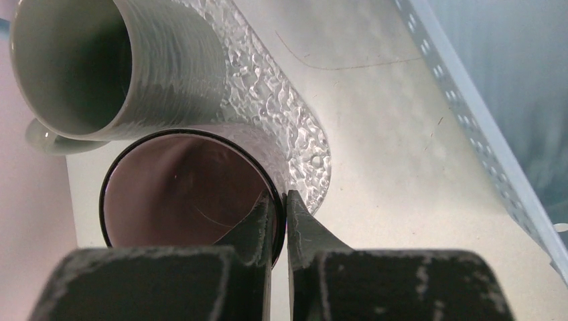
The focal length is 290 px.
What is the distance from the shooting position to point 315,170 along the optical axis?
21.5 centimetres

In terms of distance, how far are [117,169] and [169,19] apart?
0.329 feet

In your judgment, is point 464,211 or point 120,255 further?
point 464,211

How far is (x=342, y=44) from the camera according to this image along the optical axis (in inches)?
7.66

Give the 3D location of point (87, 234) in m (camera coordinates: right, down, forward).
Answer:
(-0.212, 0.078, 0.304)

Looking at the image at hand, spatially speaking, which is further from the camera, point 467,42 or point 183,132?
point 467,42

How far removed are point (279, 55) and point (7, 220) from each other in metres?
0.325

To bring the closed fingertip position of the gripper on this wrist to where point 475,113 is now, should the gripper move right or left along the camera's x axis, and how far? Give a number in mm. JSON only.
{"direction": "right", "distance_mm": 72}

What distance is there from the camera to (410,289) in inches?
1.24

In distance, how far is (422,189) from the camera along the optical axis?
0.196 m

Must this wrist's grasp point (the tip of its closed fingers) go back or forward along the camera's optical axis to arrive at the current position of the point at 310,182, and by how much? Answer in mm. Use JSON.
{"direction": "forward", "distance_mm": 68}

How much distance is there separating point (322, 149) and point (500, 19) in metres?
0.131

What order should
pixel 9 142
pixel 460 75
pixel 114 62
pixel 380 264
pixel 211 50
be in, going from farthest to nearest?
pixel 9 142 → pixel 114 62 → pixel 211 50 → pixel 460 75 → pixel 380 264

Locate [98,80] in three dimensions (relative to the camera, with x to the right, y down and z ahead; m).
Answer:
(-0.142, -0.061, 0.217)

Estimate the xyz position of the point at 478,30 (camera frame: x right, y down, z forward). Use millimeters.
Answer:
(115, -78, 170)

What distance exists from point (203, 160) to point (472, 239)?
183 millimetres

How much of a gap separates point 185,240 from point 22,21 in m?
0.155

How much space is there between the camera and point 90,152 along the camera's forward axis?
0.921 ft

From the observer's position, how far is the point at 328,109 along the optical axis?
0.205 m

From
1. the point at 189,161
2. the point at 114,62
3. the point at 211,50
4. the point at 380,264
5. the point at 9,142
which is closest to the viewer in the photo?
the point at 380,264

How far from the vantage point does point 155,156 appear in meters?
0.143

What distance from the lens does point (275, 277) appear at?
8.2cm

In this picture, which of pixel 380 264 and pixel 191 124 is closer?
pixel 380 264

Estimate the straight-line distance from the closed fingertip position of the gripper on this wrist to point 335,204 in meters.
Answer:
0.078

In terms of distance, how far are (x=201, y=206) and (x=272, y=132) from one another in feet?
0.254

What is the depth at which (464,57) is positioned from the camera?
17.5 cm

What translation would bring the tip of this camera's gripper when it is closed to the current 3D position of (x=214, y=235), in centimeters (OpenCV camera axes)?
(-4.1, 2.6, 2.3)
